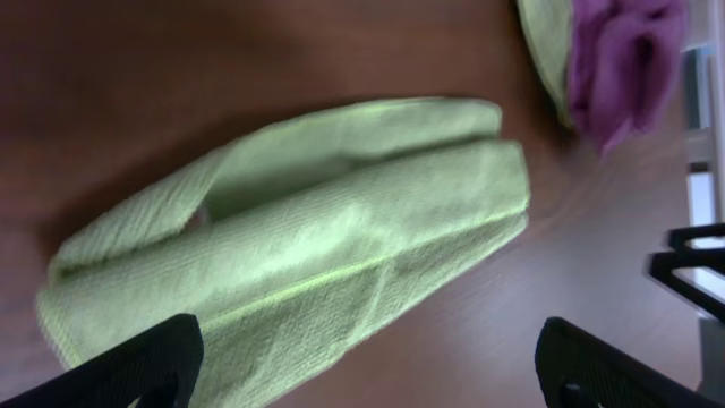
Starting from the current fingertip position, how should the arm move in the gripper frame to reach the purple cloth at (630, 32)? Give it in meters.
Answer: Right 0.213 meters, up 0.068 meters and forward 0.254 meters
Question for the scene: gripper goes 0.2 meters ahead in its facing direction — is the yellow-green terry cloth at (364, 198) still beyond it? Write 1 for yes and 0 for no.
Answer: 0
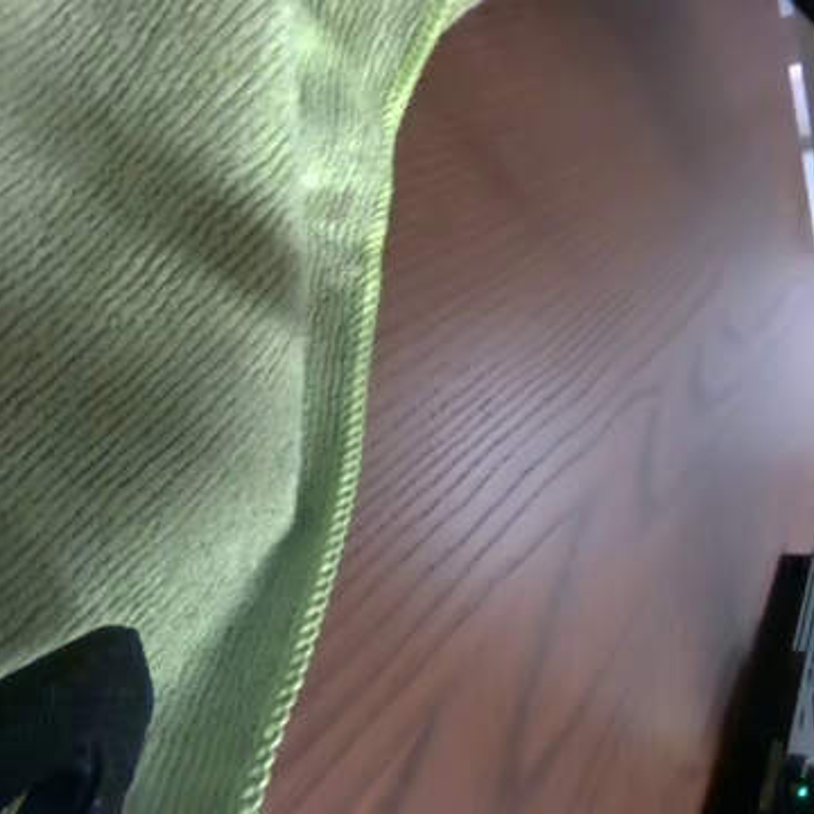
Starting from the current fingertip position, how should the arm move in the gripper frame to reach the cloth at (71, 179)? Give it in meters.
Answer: Left 0.062 meters, up 0.054 meters and forward 0.047 meters
